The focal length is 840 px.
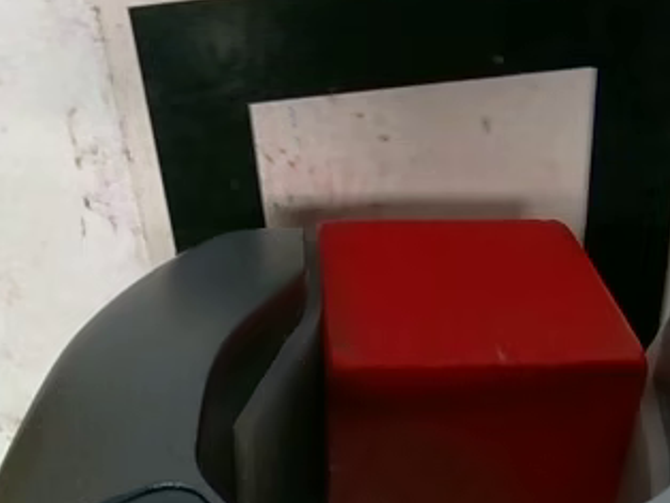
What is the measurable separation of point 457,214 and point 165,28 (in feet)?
0.209

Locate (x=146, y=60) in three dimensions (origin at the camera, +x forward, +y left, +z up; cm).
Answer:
(14.7, 3.3, 3.3)

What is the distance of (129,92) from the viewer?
149mm

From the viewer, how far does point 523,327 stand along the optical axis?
0.382ft

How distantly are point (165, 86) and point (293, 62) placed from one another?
0.90 inches

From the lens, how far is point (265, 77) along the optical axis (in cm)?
15.0

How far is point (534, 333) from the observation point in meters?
0.115

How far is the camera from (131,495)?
0.239 feet

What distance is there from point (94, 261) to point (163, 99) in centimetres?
3.5

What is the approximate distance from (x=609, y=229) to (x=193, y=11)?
8.9cm

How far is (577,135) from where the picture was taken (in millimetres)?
159

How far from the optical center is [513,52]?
15.2 centimetres

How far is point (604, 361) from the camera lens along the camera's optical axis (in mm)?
109

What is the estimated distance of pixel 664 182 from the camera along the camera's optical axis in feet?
0.540

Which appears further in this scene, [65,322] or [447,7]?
[65,322]

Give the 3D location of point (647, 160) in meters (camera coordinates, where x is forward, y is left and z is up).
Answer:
(0.162, -0.059, 0.017)

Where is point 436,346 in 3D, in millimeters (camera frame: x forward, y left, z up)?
(111, -13, -13)

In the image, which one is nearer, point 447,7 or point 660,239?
point 447,7

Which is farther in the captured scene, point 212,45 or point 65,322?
point 65,322

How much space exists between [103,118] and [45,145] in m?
0.012

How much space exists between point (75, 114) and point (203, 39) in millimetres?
27
